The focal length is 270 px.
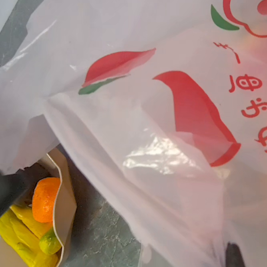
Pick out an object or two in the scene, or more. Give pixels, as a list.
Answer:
- plastic bag (249, 124)

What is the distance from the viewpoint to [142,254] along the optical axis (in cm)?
34.6

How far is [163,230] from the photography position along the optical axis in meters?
0.103

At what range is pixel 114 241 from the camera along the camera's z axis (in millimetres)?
398

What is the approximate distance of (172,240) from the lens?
9.9 cm

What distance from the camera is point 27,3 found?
0.622m

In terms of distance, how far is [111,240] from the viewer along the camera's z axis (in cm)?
40.4
